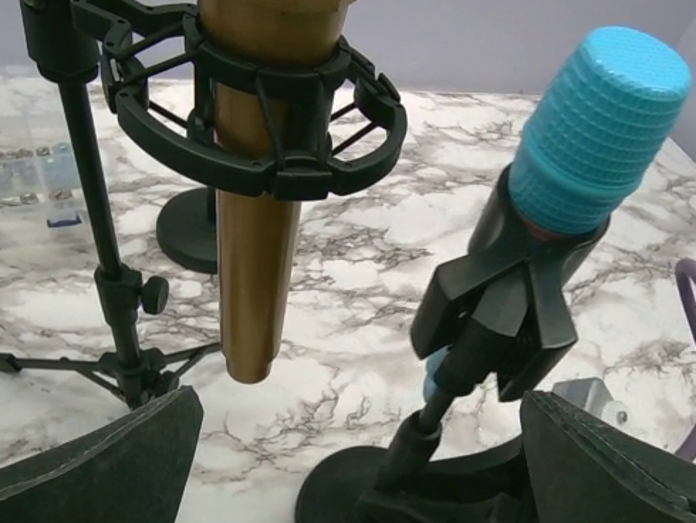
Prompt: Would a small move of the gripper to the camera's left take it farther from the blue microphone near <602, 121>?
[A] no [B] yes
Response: B

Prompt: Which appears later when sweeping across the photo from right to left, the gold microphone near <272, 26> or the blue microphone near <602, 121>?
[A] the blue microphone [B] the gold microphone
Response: B

